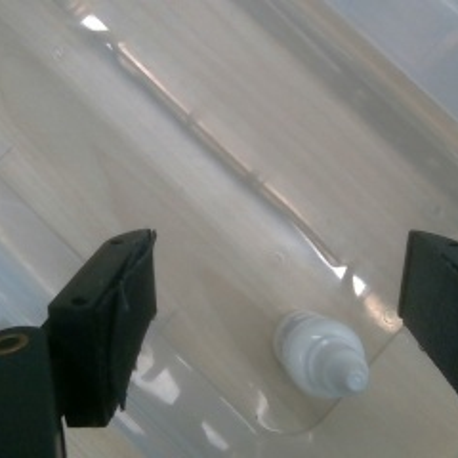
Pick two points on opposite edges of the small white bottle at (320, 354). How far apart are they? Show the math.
Actual size ≈ 3.3 cm
Edges: (320, 315), (320, 397)
Apparent size = 397 - 315 = 82 px
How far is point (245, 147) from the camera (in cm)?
22.5
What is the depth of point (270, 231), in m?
0.222
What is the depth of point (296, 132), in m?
0.227
